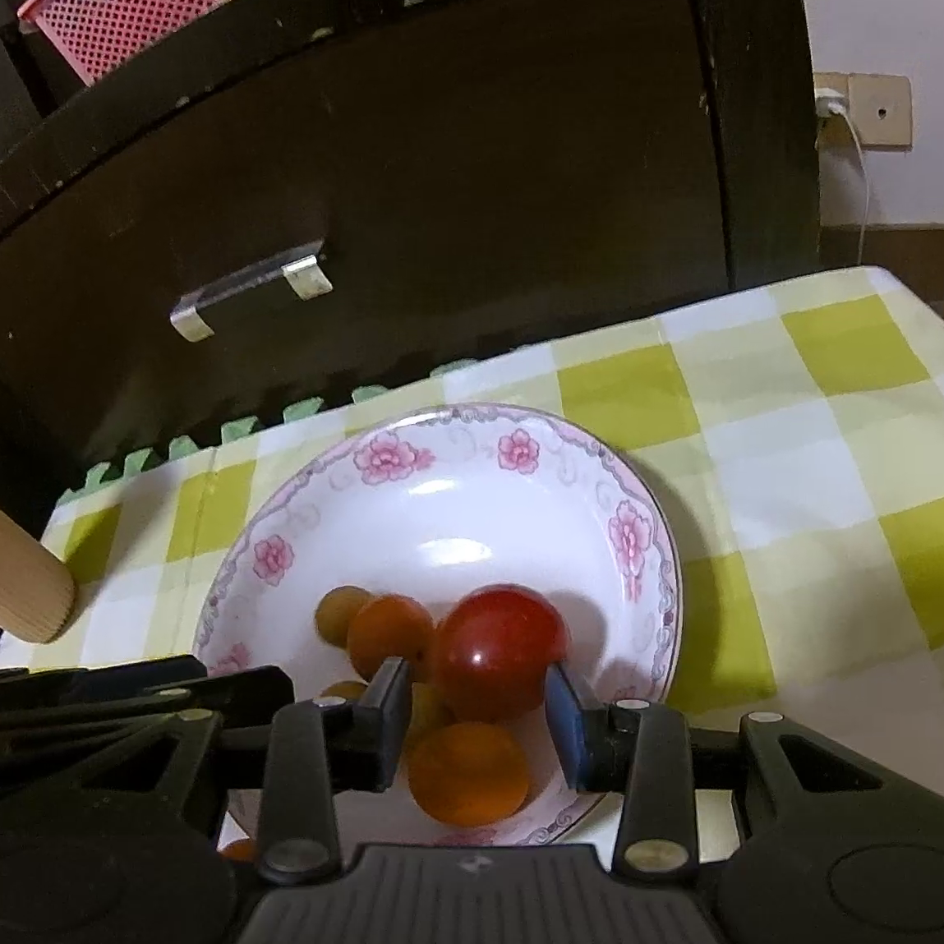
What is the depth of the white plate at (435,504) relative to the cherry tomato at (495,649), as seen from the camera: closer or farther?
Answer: farther
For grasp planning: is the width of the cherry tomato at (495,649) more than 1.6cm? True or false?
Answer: true
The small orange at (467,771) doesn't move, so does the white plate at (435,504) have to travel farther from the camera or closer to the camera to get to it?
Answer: closer
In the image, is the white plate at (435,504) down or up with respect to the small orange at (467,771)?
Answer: up
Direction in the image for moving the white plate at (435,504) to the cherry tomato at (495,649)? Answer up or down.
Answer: down
